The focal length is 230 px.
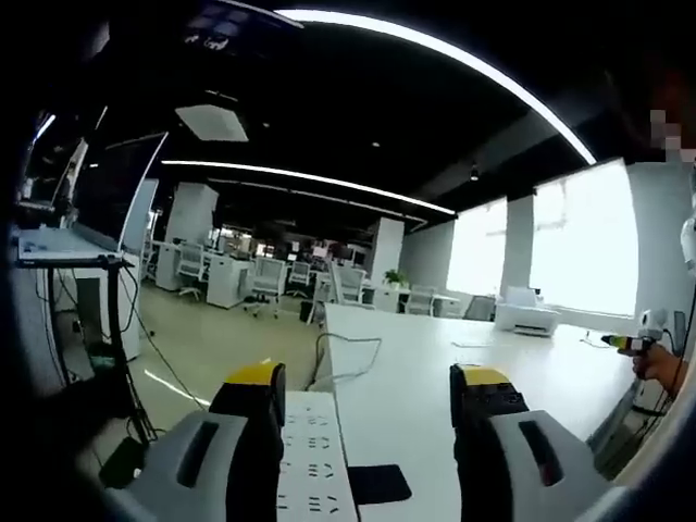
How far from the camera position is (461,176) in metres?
3.40

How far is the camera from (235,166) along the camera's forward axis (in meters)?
3.79

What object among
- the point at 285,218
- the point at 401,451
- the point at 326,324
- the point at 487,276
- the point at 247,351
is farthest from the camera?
the point at 285,218

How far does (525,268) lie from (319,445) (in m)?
3.57

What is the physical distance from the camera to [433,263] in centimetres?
563.4

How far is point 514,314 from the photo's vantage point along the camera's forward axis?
111.9 centimetres

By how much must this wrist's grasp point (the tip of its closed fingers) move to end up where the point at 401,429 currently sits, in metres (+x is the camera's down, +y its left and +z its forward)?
(0.172, -0.053, 0.114)

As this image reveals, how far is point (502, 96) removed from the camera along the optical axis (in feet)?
4.87

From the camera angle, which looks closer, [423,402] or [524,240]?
[423,402]

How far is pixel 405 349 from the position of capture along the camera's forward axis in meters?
0.62

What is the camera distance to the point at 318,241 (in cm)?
555.0

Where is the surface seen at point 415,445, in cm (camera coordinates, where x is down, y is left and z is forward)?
(22.2, -6.3, 20.3)

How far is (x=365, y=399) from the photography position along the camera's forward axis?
0.31 m

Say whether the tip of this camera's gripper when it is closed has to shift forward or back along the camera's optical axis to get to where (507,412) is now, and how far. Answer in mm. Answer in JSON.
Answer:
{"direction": "back", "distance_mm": 68}

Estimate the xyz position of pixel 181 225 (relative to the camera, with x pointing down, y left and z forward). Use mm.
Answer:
(-867, 4595, 4341)

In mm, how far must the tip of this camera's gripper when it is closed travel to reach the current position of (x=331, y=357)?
394

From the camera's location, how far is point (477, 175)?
9.631 ft

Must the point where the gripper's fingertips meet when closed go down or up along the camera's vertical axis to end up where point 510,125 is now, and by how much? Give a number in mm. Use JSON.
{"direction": "up", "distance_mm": 1567}

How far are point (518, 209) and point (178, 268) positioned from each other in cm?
551.7

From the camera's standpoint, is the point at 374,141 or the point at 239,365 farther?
the point at 374,141

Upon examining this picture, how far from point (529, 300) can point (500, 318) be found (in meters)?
0.37

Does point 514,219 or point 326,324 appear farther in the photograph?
point 514,219

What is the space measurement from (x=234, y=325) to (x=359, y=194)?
3.96m

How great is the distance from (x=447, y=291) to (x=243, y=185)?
17.859ft

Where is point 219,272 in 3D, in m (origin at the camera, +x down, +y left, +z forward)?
(0.185, 2.187, 2.956)

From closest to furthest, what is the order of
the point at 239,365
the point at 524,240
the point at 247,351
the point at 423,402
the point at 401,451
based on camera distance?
the point at 401,451 < the point at 423,402 < the point at 239,365 < the point at 247,351 < the point at 524,240

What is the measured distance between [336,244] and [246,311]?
2993mm
